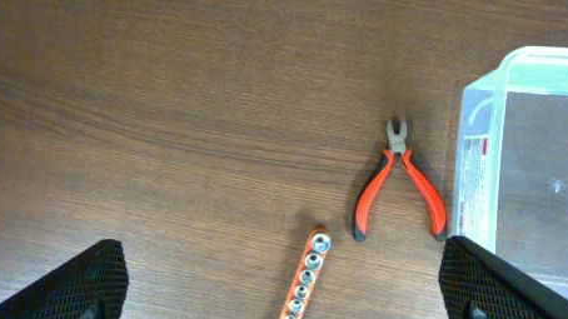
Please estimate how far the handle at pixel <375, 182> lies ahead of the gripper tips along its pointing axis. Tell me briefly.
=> To be level with the handle at pixel <375, 182>, the gripper must still advance 8.6 inches.
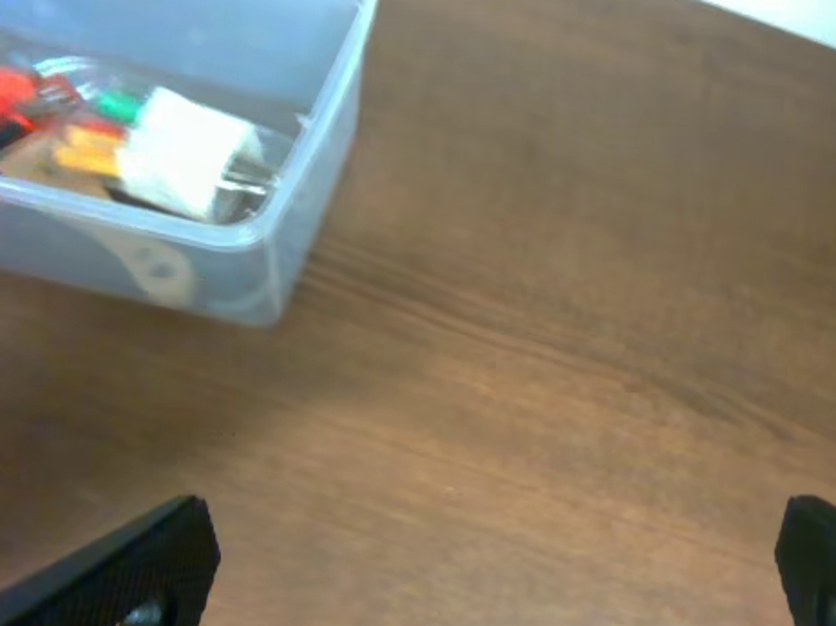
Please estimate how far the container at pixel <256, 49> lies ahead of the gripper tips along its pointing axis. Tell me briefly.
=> To be level with the container at pixel <256, 49>, the gripper must still advance 12.3 inches.
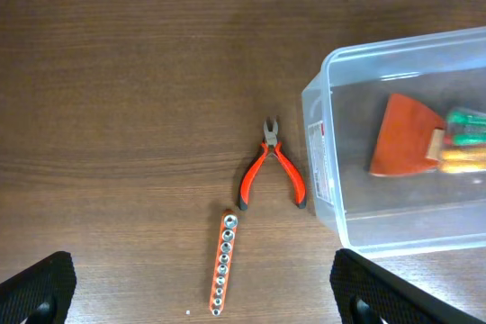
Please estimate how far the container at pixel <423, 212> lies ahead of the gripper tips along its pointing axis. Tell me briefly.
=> To be level with the container at pixel <423, 212>, the gripper must still advance 8.6 inches.
